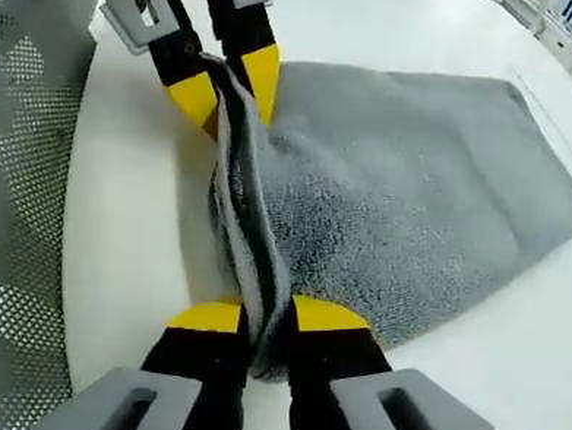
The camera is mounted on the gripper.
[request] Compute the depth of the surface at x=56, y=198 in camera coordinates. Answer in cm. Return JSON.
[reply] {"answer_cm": 12.3}
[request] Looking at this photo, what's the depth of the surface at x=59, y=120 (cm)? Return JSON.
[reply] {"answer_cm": 13.5}
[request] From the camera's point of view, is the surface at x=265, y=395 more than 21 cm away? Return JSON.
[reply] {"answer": false}
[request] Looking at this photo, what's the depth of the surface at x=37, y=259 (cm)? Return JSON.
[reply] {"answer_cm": 10.4}
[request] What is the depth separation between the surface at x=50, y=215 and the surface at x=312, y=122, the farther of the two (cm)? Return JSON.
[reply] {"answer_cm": 5.6}
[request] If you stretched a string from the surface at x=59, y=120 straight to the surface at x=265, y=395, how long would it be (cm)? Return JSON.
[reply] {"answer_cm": 17.4}
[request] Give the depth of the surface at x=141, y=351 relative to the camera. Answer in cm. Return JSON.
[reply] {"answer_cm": 10.7}
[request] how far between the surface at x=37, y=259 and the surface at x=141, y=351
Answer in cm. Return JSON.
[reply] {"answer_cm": 6.1}
